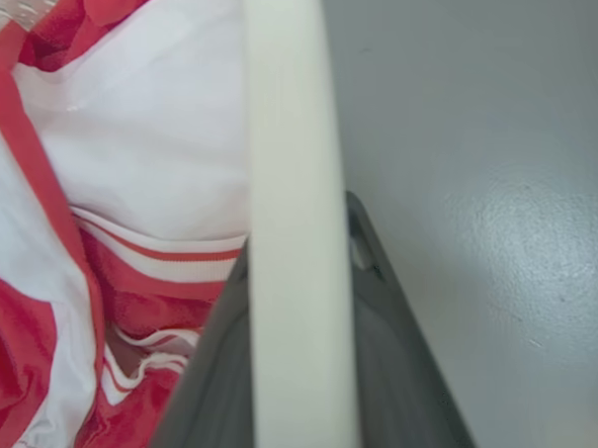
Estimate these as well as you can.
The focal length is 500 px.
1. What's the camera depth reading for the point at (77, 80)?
Roughly 18.0 centimeters.
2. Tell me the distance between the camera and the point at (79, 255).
Roughly 18.2 centimeters.
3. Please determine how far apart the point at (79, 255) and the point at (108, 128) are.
Roughly 4.8 centimeters.
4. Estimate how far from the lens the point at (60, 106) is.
Roughly 18.0 centimeters.
